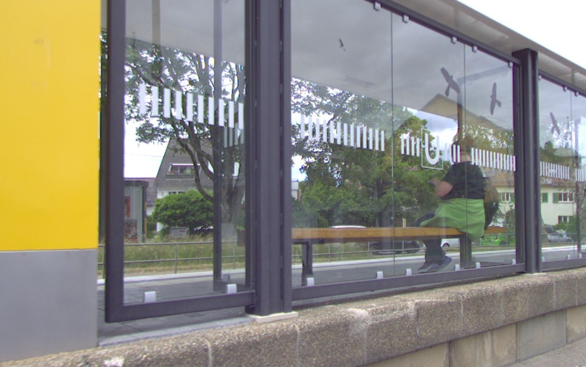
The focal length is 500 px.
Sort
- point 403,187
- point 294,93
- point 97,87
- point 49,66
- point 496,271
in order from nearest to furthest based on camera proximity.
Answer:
point 49,66 < point 97,87 < point 294,93 < point 403,187 < point 496,271

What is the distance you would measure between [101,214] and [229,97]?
0.99 m

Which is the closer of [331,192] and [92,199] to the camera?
[92,199]

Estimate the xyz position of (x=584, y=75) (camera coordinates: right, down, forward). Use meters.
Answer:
(3.74, -1.32, 6.75)

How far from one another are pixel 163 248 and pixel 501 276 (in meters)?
14.0

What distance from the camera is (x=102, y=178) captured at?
2342 millimetres

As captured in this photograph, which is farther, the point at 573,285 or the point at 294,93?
the point at 573,285

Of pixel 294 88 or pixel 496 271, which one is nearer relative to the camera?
pixel 294 88

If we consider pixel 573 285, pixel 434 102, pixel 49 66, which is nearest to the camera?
pixel 49 66

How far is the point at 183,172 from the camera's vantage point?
5043cm

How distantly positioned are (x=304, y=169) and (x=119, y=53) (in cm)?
1989

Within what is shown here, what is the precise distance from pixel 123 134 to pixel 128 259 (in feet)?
1.96

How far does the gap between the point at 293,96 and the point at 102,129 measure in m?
1.30

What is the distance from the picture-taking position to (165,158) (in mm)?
2641

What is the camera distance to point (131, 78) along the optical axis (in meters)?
2.51

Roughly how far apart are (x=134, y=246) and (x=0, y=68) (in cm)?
96

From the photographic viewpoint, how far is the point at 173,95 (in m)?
2.72

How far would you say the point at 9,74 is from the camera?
2.10 m

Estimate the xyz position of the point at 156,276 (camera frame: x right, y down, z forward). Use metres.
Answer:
(-1.36, 0.89, 4.87)

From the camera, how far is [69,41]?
2265mm

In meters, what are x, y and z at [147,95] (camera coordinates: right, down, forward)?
(-0.75, -0.43, 2.59)

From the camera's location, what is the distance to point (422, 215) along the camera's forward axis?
513 cm

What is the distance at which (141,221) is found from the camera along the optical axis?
64.3 metres
